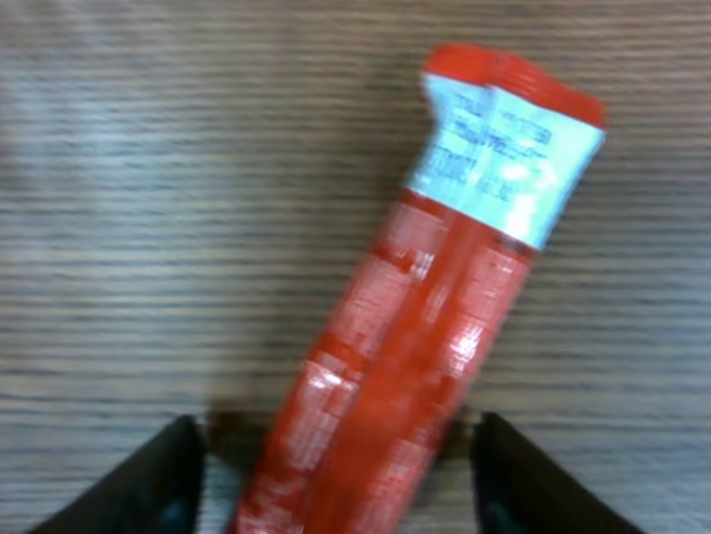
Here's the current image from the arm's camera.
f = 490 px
what is distance of the long red snack packet at (415, 327) to the camera
Answer in metres. Round it. The distance from the camera to the long red snack packet at (415, 327) is 0.09 m.
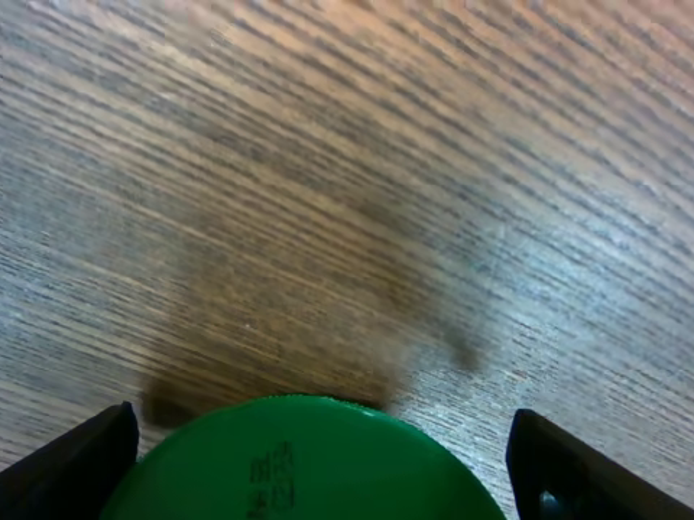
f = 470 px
what is distance of the green lid at (297, 462) to the camera
Answer in metres. Round it. The distance from the camera to the green lid at (297, 462) is 0.08 m.
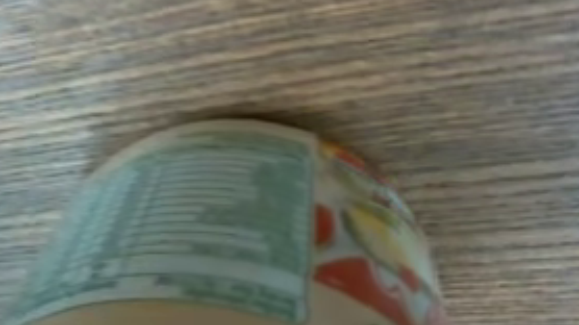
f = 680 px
what is distance of the jar at (211, 259) to the camera
Answer in metres. Round it. The distance from the camera to the jar at (211, 259) is 0.08 m.
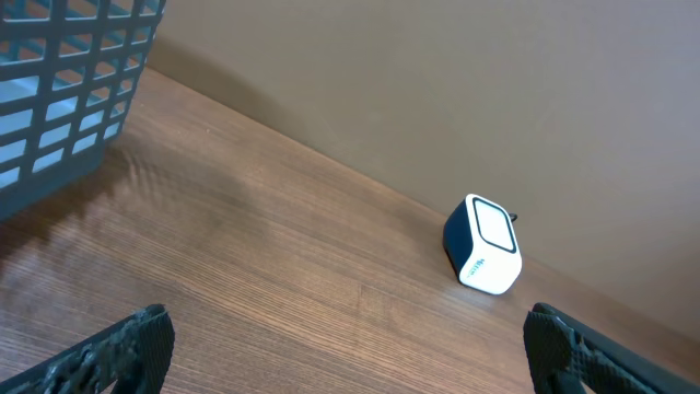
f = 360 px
what is distance of the scanner at (481, 243) to the camera
Answer in metres. Round it. The distance from the camera to the scanner at (481, 243) is 0.48 m.
